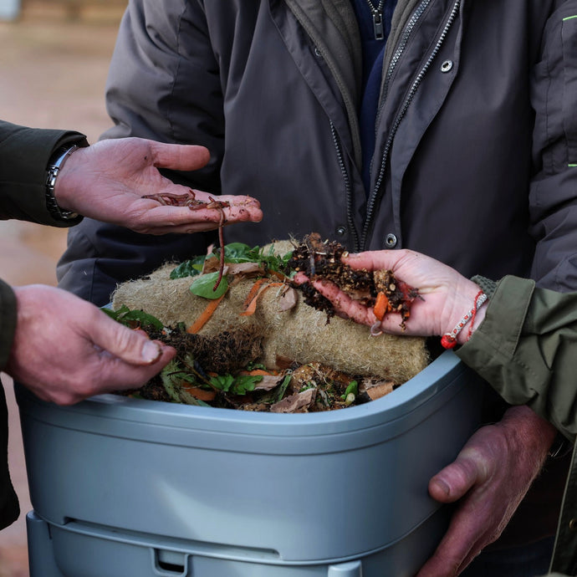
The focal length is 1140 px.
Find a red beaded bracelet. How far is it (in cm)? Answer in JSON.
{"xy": [468, 317], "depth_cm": 101.4}
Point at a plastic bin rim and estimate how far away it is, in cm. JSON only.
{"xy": [270, 421], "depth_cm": 89.1}
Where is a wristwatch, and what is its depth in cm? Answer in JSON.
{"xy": [52, 181], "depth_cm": 115.1}
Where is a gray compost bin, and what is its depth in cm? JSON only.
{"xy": [244, 485], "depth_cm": 90.4}
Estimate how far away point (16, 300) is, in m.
0.90
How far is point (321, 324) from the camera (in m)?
1.05
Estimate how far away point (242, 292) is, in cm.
108.7
